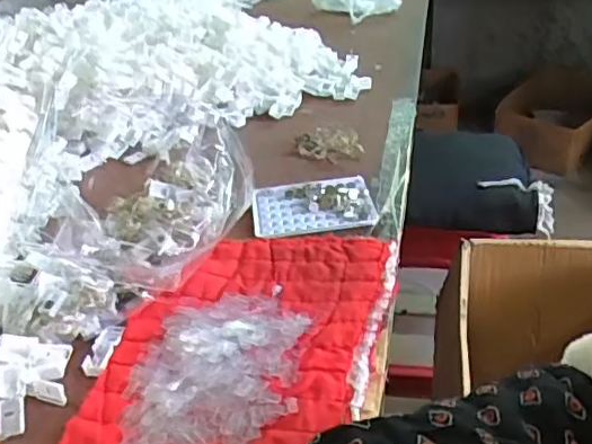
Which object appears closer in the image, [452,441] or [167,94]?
[452,441]

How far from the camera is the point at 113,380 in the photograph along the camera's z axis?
52.8cm

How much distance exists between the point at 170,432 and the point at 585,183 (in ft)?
6.565

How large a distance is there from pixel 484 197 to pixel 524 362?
0.301 m

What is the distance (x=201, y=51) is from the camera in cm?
101.2

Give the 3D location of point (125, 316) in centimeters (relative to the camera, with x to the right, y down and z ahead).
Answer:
(-15.5, 8.6, 60.2)

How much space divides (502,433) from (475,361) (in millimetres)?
874

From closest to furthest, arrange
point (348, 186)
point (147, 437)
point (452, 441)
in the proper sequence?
1. point (452, 441)
2. point (147, 437)
3. point (348, 186)

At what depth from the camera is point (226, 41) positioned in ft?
3.448

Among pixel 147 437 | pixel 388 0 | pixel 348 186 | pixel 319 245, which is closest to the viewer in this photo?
pixel 147 437

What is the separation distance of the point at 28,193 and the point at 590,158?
187.2 cm

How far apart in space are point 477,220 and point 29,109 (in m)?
0.689

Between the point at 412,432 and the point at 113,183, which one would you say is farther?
the point at 113,183

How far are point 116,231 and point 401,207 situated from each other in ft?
0.984

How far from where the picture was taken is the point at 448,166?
43.44 inches

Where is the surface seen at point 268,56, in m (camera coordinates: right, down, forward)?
(-0.043, -0.265, 1.040)

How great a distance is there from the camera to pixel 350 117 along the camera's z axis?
949 mm

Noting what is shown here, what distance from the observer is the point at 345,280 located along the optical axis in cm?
60.7

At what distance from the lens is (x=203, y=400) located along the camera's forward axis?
0.497m

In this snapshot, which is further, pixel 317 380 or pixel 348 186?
pixel 348 186

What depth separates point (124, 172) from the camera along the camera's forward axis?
2.381 ft

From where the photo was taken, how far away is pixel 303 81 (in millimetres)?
1006

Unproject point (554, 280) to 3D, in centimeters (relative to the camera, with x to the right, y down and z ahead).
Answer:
(41.4, 9.3, 103.4)
